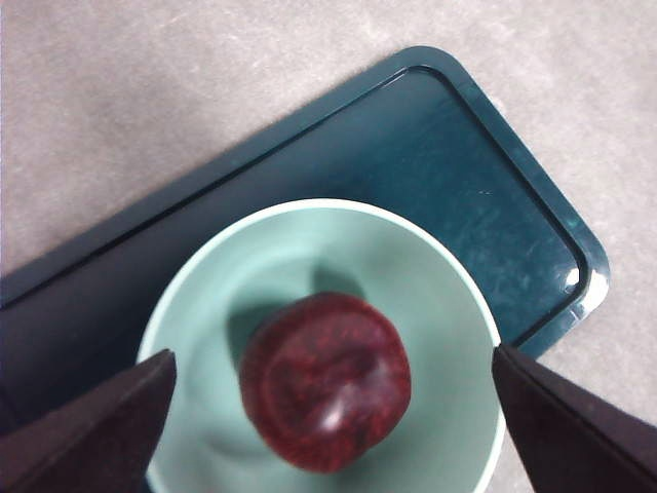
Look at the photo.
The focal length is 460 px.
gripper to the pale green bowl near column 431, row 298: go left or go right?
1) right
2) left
1
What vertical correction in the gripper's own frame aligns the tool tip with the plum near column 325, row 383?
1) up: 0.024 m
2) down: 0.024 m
2
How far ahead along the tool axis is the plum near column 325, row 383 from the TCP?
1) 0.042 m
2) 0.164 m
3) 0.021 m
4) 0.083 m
3
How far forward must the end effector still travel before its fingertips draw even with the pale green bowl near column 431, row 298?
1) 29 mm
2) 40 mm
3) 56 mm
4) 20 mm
3
